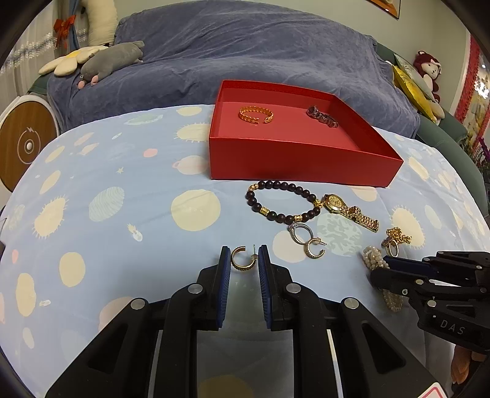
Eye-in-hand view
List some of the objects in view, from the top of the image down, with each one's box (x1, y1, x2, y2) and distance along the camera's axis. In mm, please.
1. red box: [209, 80, 403, 187]; 167 mm
2. gold chain jewelry: [239, 106, 273, 124]; 289 mm
3. dark silver bracelet: [306, 106, 338, 128]; 326 mm
4. gold wristwatch: [322, 194, 379, 232]; 182 mm
5. gold chain jewelry: [381, 227, 412, 257]; 164 mm
6. silver ring: [381, 237, 399, 257]; 157 mm

